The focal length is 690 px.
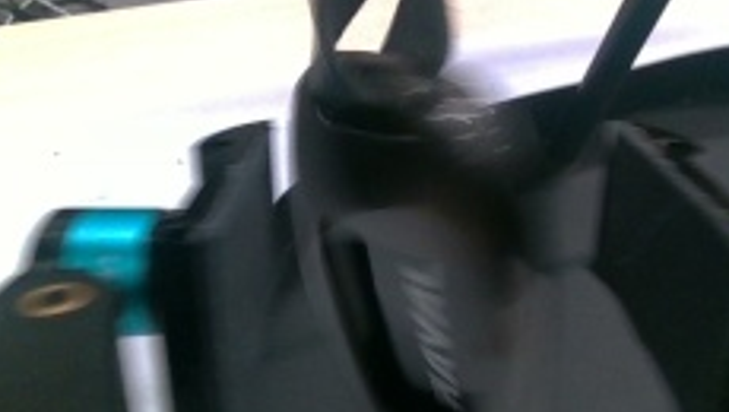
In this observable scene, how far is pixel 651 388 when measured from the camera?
0.213 m

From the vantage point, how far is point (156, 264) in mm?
79

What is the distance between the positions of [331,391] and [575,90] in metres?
0.131

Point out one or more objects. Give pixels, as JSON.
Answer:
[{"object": "black key fob", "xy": [429, 299]}]

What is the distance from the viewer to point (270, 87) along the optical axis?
0.916ft

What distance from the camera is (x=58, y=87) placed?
0.896ft

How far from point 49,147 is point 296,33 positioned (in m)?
0.118

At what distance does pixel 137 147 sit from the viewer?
0.249 m

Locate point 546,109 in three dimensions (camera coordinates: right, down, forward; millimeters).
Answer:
(66, -35, 246)

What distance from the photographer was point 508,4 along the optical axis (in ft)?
1.108

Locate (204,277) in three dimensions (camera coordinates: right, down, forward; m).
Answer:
(-0.018, 0.008, 0.078)

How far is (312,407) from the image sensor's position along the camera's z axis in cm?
20.0

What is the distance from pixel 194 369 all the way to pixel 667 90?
0.814 feet

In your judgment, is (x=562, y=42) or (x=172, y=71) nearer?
(x=172, y=71)

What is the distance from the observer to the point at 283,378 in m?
0.204

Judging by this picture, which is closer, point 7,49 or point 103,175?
point 103,175

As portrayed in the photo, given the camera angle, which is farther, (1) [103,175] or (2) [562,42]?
(2) [562,42]

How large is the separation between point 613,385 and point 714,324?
0.146 meters
